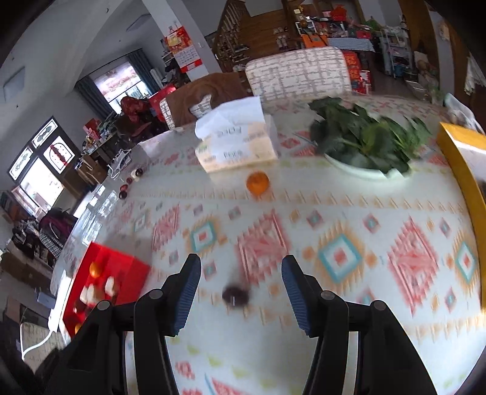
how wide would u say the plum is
Roughly 27 millimeters.
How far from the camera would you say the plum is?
It's about 168 millimeters away.
